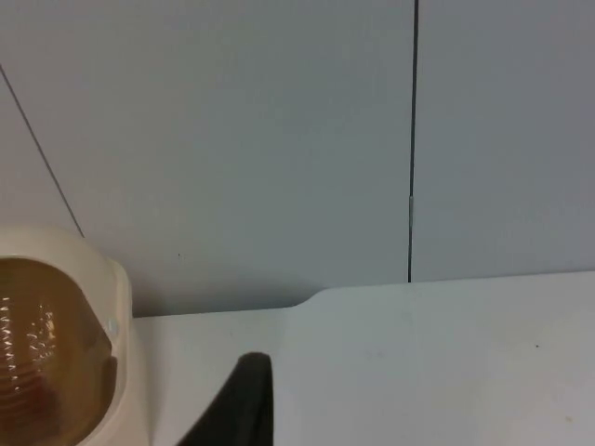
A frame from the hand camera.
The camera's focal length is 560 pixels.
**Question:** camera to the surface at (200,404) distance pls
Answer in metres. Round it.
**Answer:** 0.65 metres

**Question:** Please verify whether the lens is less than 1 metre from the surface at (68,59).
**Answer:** Yes

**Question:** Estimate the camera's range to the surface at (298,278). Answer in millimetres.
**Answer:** 753 millimetres

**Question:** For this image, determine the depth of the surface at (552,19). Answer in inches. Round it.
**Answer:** 20 inches

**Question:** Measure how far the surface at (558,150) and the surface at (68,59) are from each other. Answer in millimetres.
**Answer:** 508 millimetres

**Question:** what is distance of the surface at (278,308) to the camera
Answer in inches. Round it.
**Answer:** 31 inches

